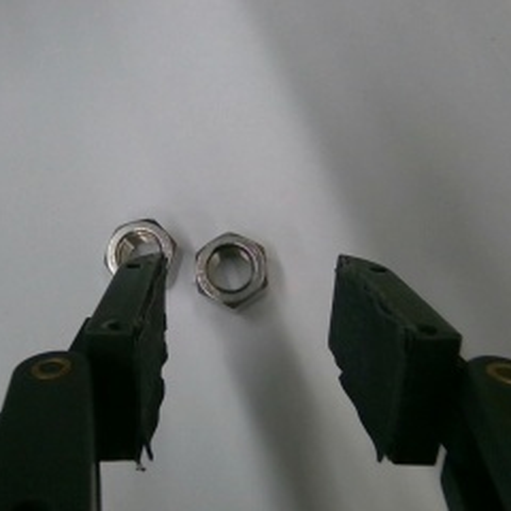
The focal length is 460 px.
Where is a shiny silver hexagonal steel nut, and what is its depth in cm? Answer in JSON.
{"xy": [231, 245], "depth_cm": 14.4}
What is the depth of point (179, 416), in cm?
13.9
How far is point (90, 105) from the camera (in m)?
0.173
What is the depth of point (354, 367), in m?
0.086
